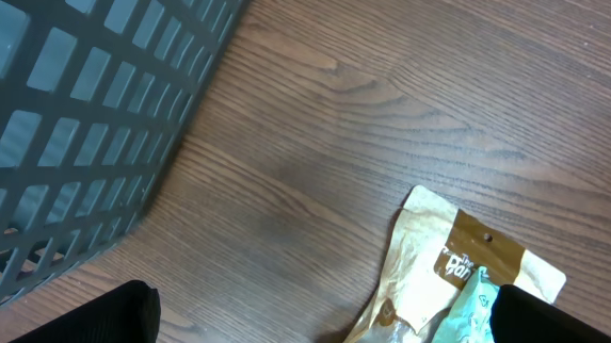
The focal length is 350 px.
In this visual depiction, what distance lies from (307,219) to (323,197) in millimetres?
26

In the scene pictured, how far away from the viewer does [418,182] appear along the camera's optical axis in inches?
12.17

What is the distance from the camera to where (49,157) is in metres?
0.17

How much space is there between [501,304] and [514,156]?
25.5 centimetres

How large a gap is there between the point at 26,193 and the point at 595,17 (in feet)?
1.41

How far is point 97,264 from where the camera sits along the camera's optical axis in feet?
1.15

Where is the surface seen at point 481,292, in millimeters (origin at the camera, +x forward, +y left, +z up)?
(263, -138, -95)

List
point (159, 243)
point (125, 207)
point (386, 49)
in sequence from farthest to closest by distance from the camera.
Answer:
point (159, 243) → point (386, 49) → point (125, 207)

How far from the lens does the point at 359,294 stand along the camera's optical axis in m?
0.32

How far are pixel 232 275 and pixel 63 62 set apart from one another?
23.3 cm

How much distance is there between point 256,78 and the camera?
0.33m

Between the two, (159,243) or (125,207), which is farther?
(159,243)

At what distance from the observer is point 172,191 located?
34.0 centimetres

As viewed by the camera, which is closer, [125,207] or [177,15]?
[177,15]

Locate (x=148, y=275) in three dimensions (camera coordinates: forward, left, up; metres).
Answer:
(0.344, 0.154, -0.103)

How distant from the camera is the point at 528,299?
79 millimetres

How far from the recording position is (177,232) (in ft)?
1.11

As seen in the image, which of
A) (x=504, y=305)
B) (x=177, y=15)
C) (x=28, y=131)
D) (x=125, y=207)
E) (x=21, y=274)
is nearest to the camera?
(x=504, y=305)

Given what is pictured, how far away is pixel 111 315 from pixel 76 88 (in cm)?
13.1

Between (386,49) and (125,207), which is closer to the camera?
(125,207)

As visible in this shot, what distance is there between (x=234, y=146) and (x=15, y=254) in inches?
7.26

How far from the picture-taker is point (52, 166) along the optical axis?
0.18 meters

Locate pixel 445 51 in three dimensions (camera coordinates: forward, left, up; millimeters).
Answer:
(307, -126, 108)
